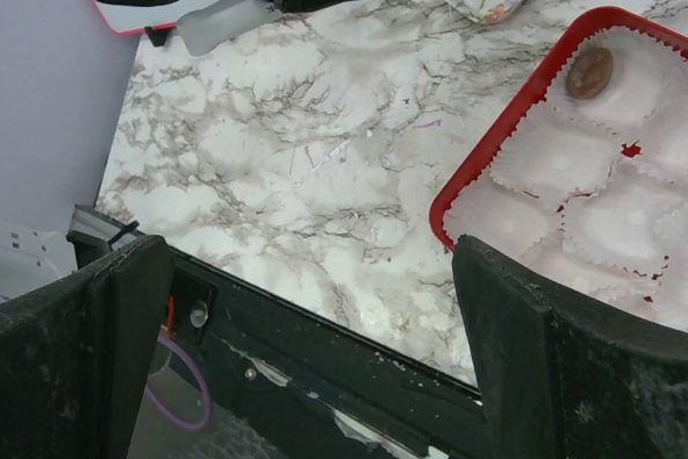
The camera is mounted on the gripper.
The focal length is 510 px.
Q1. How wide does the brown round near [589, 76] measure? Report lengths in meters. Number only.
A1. 0.026

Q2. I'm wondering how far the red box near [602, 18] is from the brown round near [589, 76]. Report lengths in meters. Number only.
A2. 0.041

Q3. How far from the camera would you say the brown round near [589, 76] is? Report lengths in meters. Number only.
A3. 0.342

